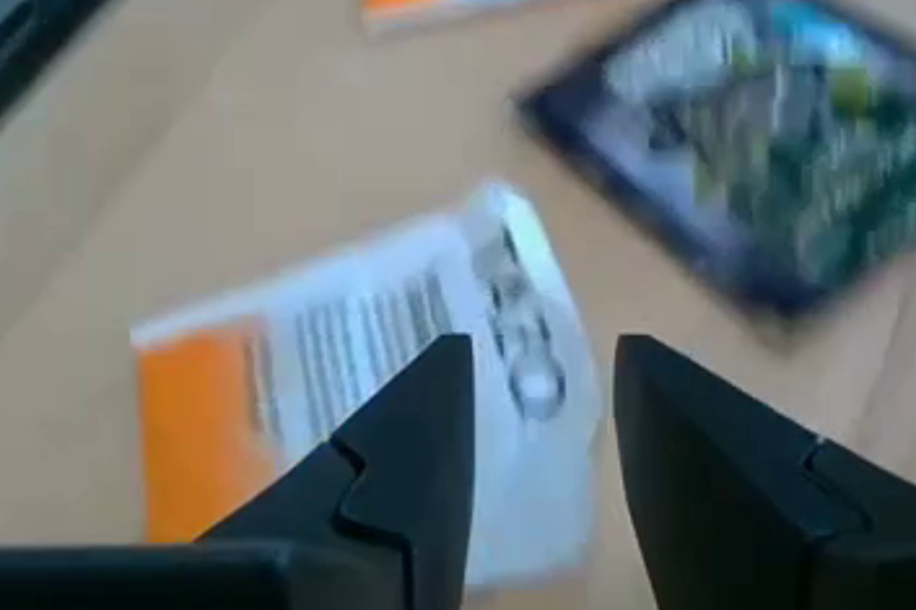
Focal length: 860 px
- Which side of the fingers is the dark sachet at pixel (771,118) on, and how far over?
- right 0.04 m
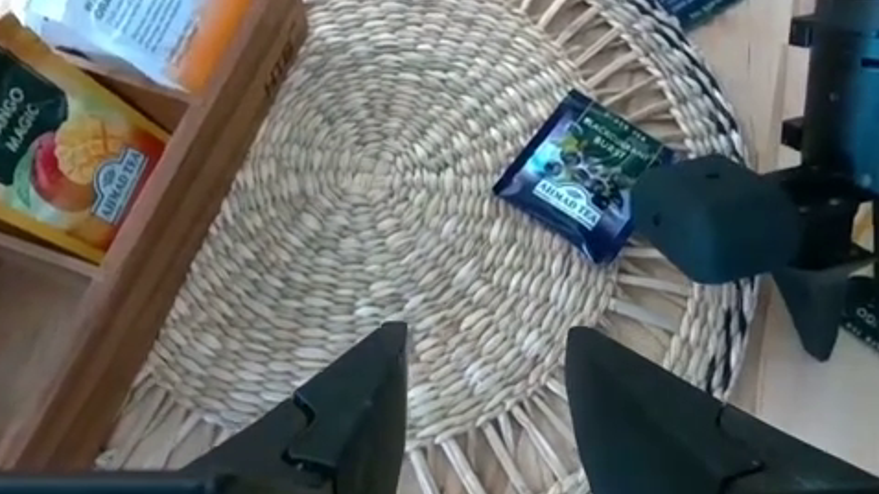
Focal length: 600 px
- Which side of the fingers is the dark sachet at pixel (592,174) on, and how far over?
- right 0.06 m
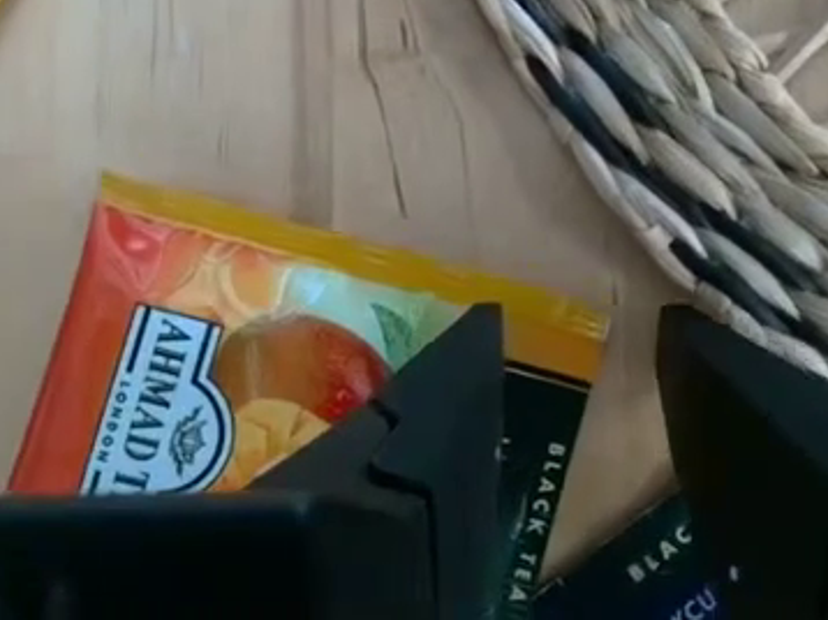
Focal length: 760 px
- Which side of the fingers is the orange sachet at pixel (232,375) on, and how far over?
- left 0.05 m
